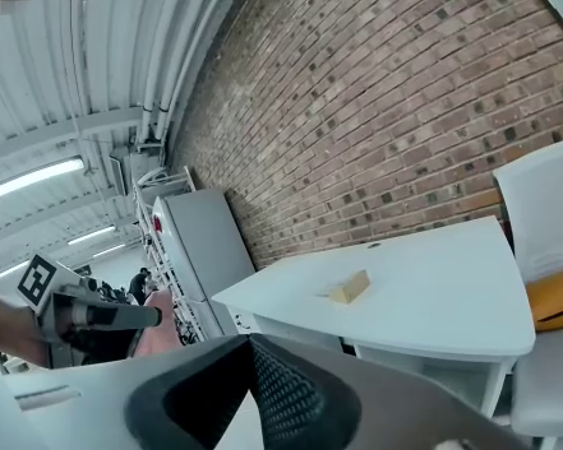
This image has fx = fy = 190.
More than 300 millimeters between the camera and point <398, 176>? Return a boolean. True
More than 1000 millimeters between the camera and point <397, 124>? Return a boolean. False
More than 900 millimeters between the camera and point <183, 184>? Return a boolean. True
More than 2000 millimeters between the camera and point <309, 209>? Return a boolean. False
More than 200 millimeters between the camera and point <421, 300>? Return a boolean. True
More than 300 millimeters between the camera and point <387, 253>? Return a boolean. True
